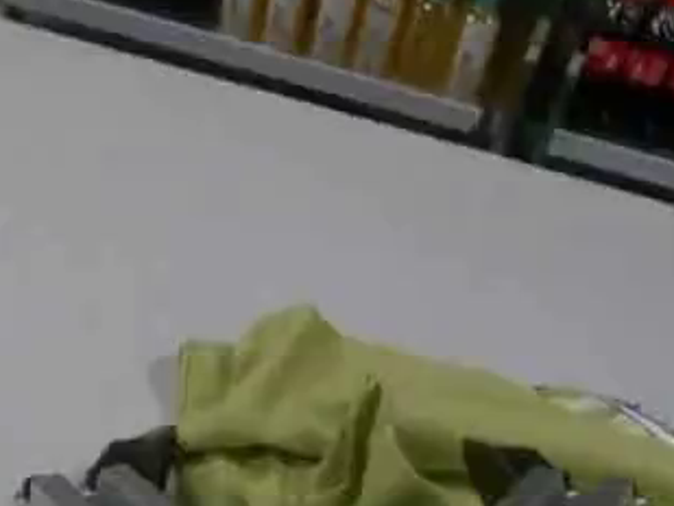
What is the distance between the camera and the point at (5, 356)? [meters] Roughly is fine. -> It's 0.23 meters away.
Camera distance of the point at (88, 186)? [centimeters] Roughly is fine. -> The camera is 34 centimeters from the point at (88, 186).
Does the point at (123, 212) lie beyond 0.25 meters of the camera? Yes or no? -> Yes
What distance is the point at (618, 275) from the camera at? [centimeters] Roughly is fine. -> The depth is 41 centimeters.
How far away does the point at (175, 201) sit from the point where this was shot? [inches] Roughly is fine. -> I'd say 14 inches.
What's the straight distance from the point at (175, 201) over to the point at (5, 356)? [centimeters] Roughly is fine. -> They're about 14 centimeters apart.
